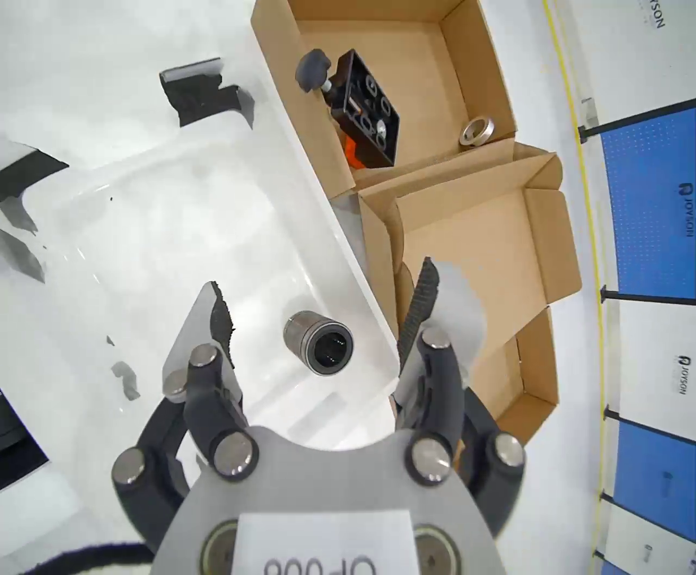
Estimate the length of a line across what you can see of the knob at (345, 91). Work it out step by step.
Actual size ≈ 13.4 cm
Edges: (313, 49), (396, 157)
Size in pixels = √((396 - 313)² + (157 - 49)²) = 136 px
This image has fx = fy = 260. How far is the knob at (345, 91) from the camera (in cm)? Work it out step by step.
Depth = focal length × actual size / size in pixels = 260 × 13.4 / 136 = 25.6 cm
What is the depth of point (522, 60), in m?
1.485
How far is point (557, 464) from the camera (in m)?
1.918
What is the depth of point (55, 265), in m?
0.205
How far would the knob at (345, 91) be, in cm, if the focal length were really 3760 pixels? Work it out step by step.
Depth = focal length × actual size / size in pixels = 3760 × 13.4 / 136 = 370.5 cm
